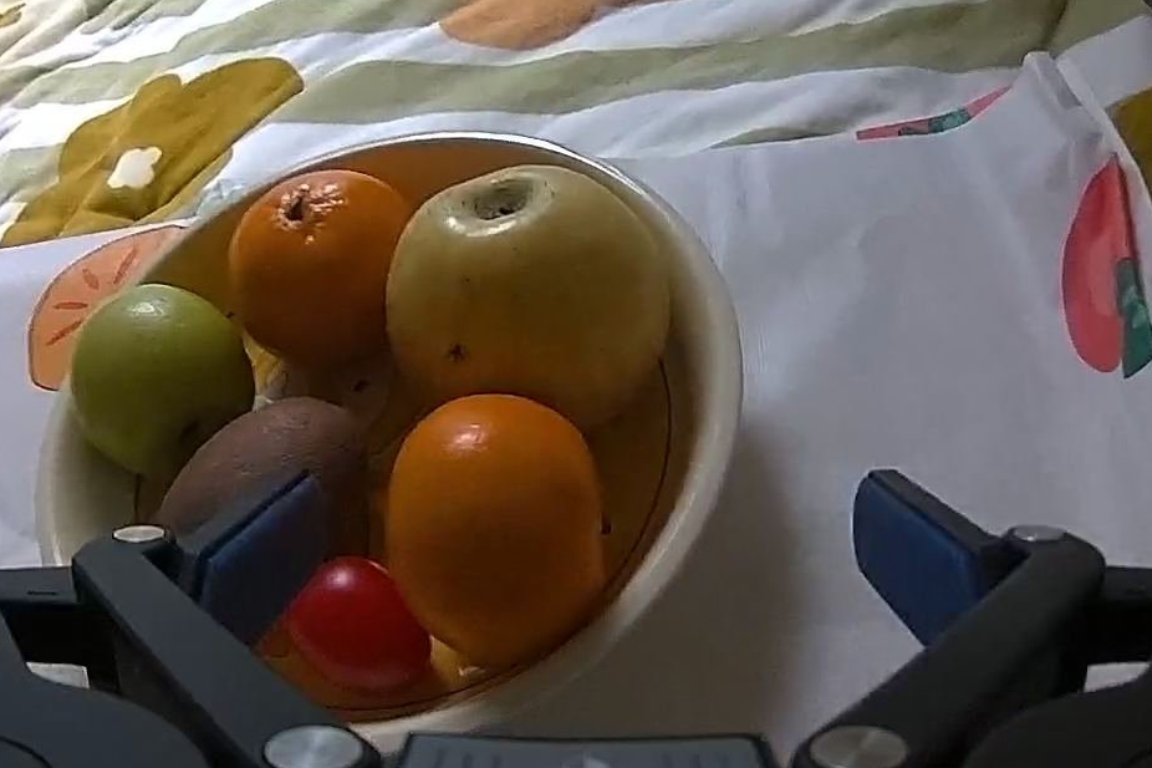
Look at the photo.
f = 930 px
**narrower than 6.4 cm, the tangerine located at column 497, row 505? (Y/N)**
Y

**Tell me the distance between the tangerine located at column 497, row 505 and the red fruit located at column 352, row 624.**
They're about 5.2 cm apart.

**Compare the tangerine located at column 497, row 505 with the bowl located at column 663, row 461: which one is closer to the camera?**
The closer one is the tangerine.

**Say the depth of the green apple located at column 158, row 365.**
Depth: 23.1 cm.

